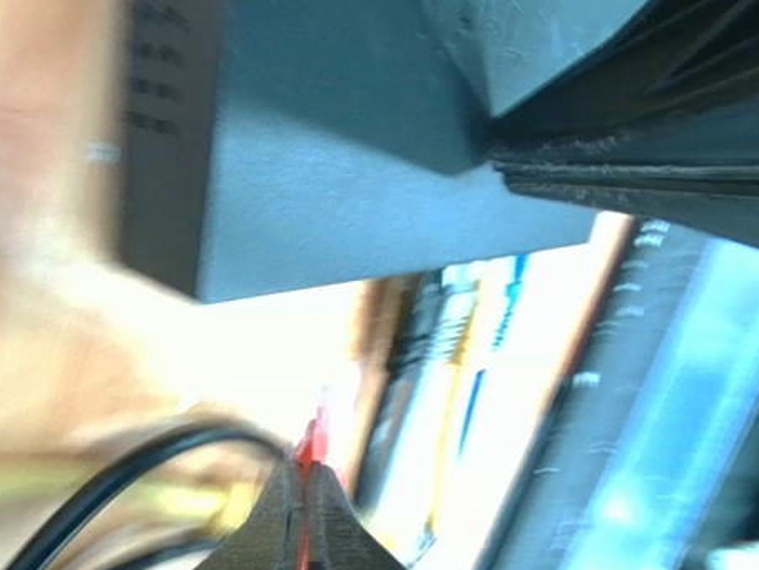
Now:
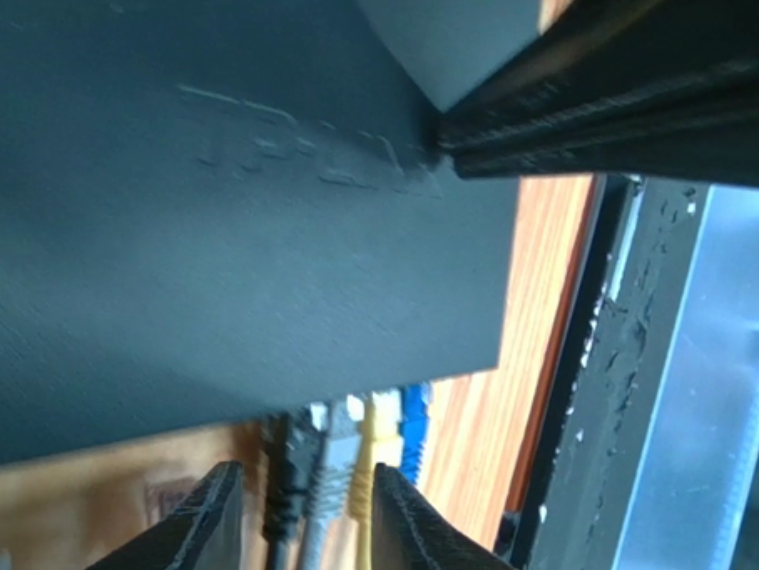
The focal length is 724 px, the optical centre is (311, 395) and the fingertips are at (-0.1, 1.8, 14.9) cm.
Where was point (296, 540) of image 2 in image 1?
[408, 380]
